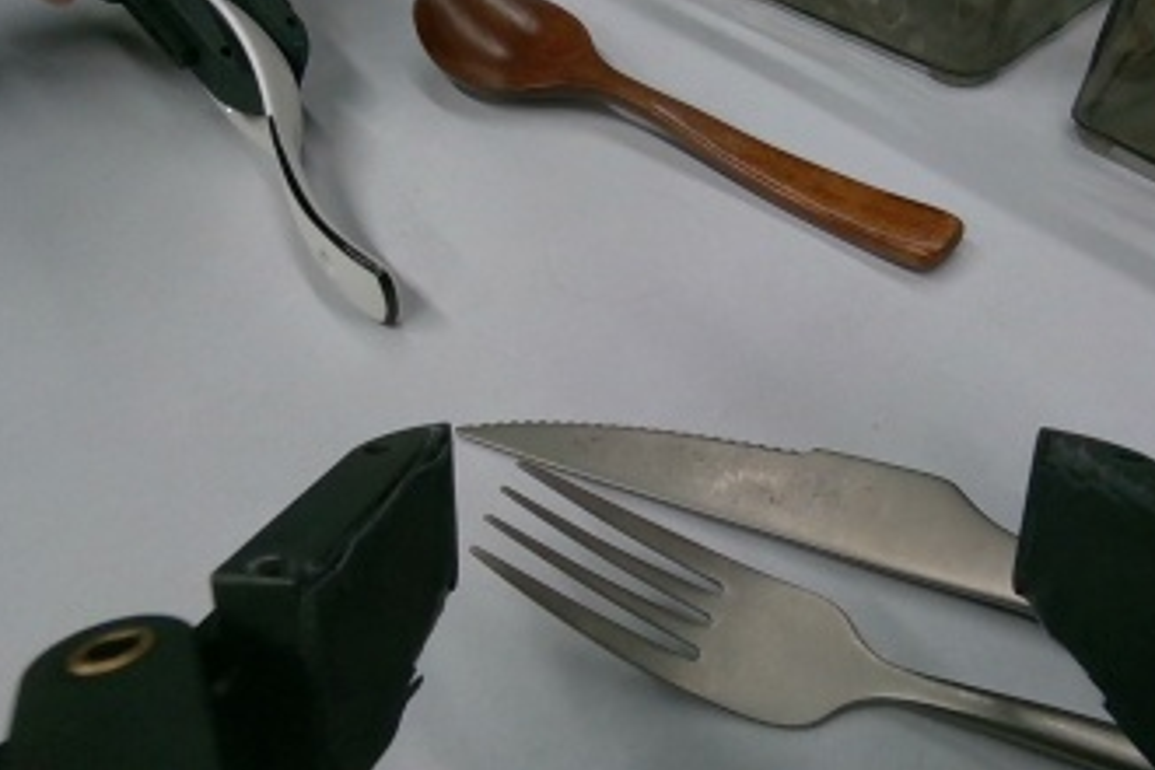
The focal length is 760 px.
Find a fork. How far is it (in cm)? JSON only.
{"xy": [757, 645], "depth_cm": 12.3}
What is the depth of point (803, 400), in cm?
15.1
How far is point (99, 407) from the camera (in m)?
0.176
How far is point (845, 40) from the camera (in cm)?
22.3
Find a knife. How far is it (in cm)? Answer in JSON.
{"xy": [887, 516], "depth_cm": 13.3}
